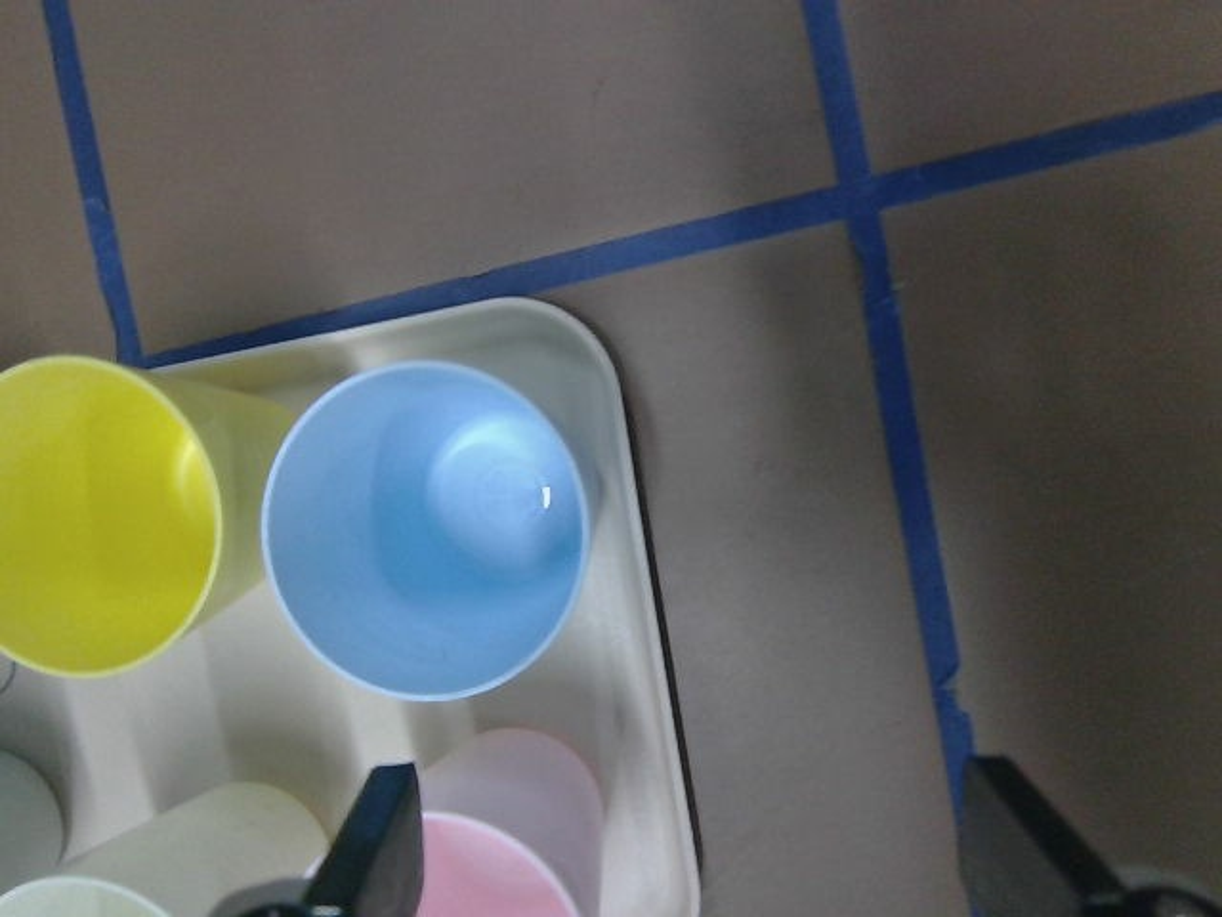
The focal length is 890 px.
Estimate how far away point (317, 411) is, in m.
0.204
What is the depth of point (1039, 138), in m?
0.259
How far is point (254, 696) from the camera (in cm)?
29.7
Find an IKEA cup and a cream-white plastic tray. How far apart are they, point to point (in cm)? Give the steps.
IKEA cup: pixel (134, 469), depth ≈ 27.0 cm
Cream-white plastic tray: pixel (239, 705), depth ≈ 29.7 cm
Difference in the image plane ≈ 8.2 cm
Depth difference = 29.7 - 27.0 = 2.7 cm
Straight-line distance = √(difference in the image plane² + depth difference²) = √(8.2² + 2.7²) = 8.6 cm
